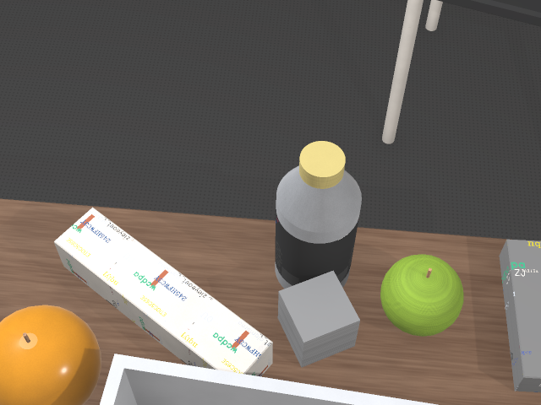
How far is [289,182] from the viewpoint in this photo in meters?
0.56

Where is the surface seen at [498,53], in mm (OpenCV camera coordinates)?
(551, -361, 1992)

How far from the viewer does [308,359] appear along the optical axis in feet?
1.98

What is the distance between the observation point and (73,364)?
54.3 centimetres

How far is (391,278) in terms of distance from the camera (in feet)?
1.97

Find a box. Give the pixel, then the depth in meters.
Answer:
[161,299], 0.597 meters

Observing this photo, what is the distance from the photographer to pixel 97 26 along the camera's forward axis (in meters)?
2.04

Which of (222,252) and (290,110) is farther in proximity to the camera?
(290,110)

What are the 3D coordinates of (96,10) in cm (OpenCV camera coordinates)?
(-43.6, -48.3, 206.9)

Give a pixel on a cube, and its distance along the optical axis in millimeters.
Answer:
[318,318], 584 millimeters

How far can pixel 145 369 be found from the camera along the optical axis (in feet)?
1.73

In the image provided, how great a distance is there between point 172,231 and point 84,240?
8.0cm

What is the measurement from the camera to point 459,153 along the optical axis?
1.82 meters

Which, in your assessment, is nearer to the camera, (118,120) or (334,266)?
(334,266)

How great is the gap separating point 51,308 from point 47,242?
0.12 m

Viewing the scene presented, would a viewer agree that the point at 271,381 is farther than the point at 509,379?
No

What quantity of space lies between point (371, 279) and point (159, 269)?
16.8 cm

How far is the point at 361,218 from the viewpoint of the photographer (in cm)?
172.2

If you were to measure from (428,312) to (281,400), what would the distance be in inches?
5.04
